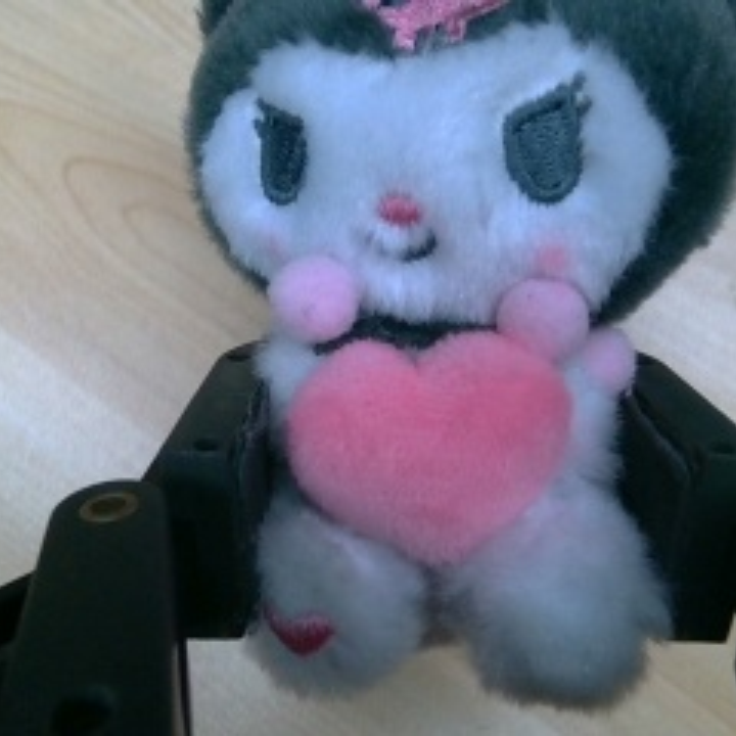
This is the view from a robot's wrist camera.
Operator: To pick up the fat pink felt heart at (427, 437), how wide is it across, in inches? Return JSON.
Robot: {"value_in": 1.0}
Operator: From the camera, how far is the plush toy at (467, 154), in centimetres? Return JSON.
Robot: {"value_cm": 6.0}
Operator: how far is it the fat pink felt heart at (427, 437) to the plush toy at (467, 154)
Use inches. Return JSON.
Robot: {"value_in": 1.0}
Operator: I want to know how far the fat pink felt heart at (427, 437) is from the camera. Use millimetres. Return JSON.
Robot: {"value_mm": 62}
